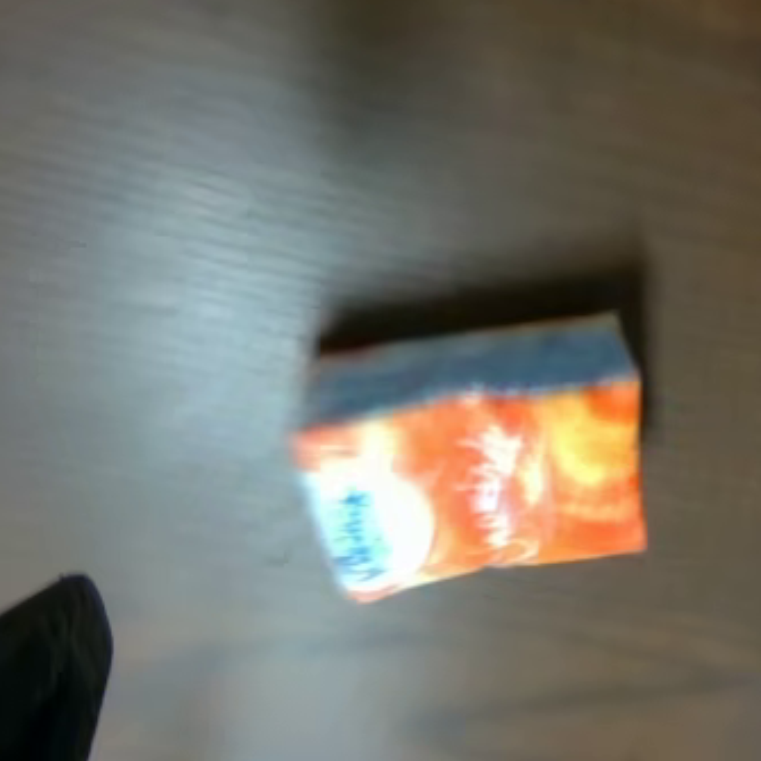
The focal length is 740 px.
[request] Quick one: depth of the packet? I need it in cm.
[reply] 15.4 centimeters
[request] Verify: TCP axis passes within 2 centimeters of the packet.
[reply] Yes
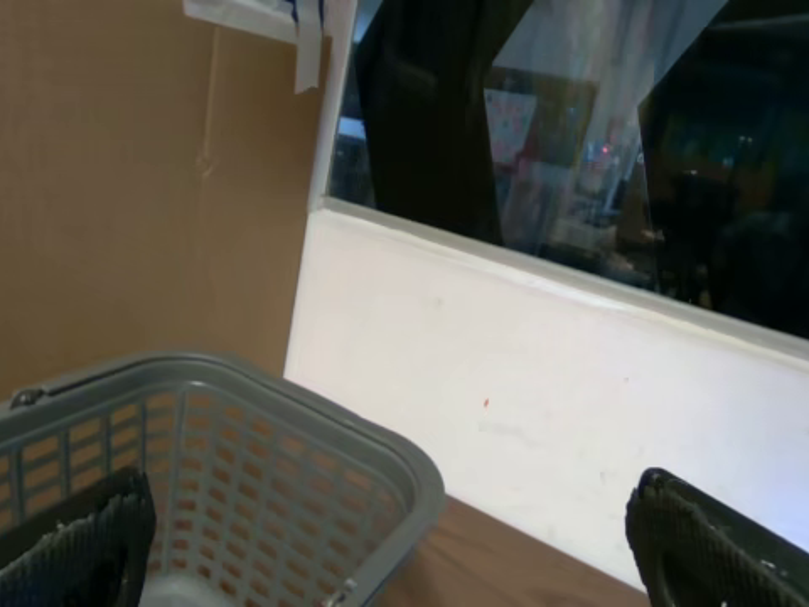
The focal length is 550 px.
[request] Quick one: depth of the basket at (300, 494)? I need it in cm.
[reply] 47.9 centimeters
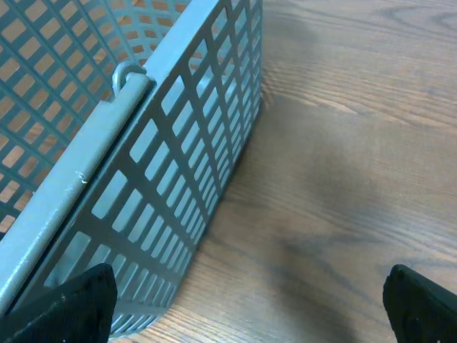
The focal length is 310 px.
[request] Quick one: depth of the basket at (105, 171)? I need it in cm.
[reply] 12.6 centimeters
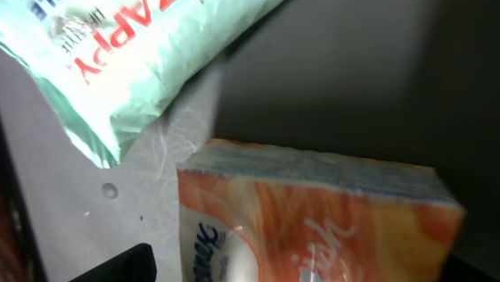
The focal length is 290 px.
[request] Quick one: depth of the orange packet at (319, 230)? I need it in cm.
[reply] 7.3 centimeters
